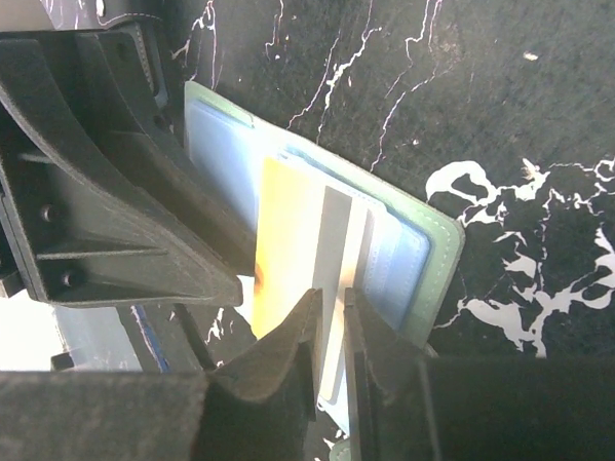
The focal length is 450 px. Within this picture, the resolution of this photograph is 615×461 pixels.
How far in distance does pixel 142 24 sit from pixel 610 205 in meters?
0.23

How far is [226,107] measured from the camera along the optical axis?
20.7 cm

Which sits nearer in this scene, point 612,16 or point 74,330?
point 612,16

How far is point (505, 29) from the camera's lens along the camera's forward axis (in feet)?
0.34

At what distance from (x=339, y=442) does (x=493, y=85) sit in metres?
0.15

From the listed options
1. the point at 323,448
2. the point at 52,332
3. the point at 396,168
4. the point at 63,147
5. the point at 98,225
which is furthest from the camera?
the point at 52,332

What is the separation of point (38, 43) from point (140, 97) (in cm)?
4.5

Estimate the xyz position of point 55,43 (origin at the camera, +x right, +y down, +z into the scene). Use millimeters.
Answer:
(-97, -72, 180)

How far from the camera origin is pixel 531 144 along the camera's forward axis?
10.3 cm

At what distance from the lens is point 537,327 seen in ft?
0.36

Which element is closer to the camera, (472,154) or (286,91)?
(472,154)

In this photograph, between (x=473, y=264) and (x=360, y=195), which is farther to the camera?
(x=360, y=195)

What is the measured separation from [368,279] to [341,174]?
0.124 feet

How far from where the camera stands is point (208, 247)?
183 mm

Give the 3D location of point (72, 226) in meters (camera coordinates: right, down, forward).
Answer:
(-0.095, -0.002, 0.186)

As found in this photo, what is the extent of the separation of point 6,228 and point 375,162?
0.14 m

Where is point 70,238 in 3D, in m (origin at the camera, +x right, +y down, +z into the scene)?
(-0.096, 0.003, 0.186)

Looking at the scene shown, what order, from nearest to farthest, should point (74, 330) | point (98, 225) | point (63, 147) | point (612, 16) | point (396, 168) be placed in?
point (612, 16) → point (396, 168) → point (63, 147) → point (98, 225) → point (74, 330)

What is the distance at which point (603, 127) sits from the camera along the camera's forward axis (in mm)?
90

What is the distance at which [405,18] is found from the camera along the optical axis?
0.12 metres

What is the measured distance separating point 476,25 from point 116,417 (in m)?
0.11

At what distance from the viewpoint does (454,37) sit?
114 millimetres

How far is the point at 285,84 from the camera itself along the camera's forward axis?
17.2 cm
